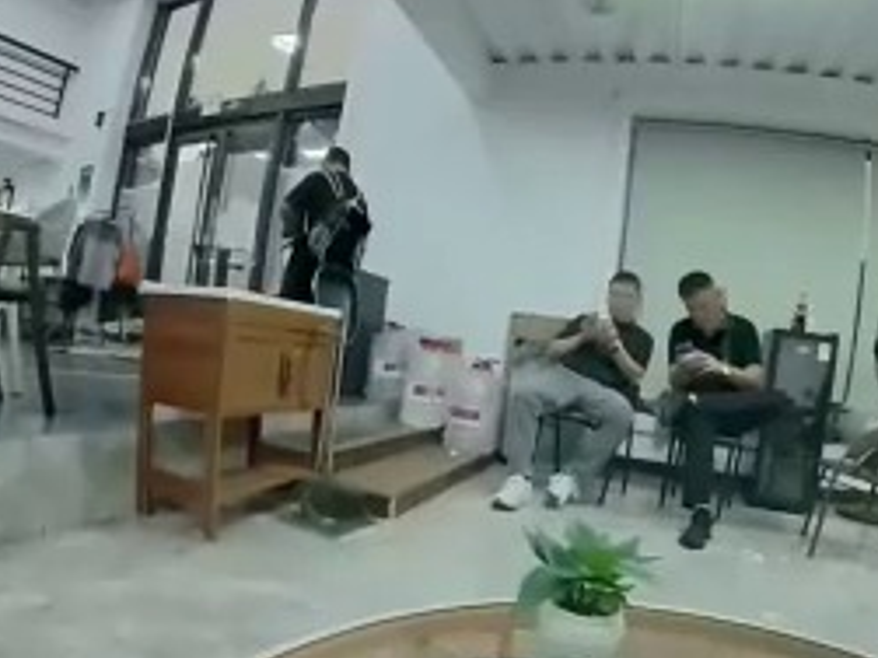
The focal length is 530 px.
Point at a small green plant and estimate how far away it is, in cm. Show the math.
Pixel: (585, 575)
Opposite edges: (582, 613), (590, 529)
Apparent span = √((590 − 582)² + (613 − 529)²) = 84 px
Actual span ≈ 6.2 cm
Depth = focal length × actual span ÷ apparent span = 530 × 6.2 ÷ 84 = 39.1 cm
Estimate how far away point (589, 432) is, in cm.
253.4
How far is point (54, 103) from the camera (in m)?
5.207
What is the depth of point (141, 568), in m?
1.219
